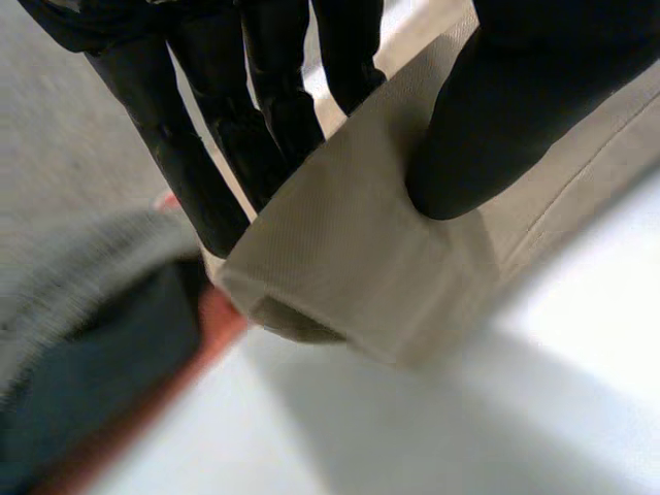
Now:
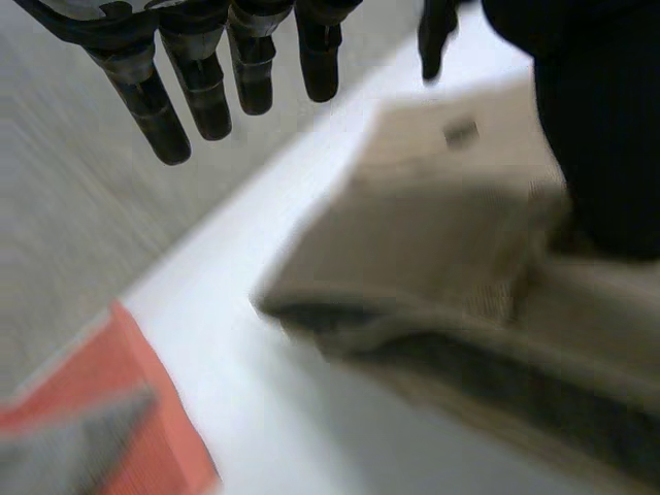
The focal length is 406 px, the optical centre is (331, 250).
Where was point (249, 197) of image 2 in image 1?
[319, 77]
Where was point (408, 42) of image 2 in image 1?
out of view
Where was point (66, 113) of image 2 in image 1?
out of view
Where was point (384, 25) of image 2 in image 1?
out of view
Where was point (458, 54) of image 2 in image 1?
out of view
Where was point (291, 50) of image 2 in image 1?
out of view
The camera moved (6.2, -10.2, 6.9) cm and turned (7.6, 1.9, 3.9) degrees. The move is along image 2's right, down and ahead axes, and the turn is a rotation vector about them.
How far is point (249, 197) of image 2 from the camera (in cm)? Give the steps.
In image 1: (319, 77)
Lens distortion: small
Corrected for the turn = (319, 77) rotated by (-7.6, -1.9, -3.9) degrees = (297, 139)
Parallax in y = 139 − 197 = -58 px
Pixels from centre = 139 − 250 = -111 px
Depth = (focal length × move down − pixels from centre × move ahead) ÷ parallax = (406 × (-10.2) − (-111) × 6.9) ÷ (-58) = (-4141.2 − (-765.9)) ÷ (-58) = -3375.3 ÷ (-58) = 58.2 cm
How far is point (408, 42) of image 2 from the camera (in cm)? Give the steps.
In image 1: out of view, so can't triangulate
Depth by eye ≈ 78.4 cm
